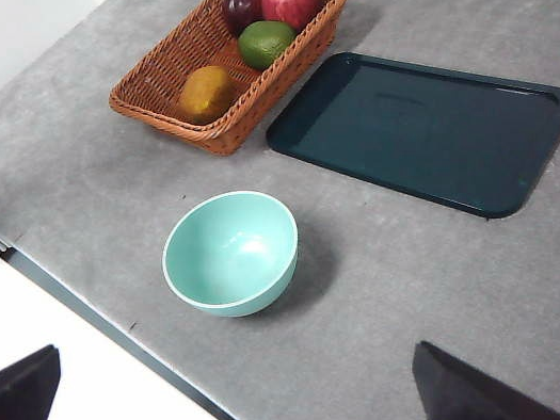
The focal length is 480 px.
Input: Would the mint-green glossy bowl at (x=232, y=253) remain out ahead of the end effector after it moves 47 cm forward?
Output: nope
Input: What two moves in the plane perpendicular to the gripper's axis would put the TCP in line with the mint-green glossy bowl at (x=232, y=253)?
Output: 0.5 cm left, 10.6 cm down
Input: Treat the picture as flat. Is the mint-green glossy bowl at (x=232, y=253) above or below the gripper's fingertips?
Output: above
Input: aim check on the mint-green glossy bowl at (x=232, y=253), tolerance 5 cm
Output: nope
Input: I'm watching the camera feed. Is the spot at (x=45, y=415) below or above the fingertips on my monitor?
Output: below
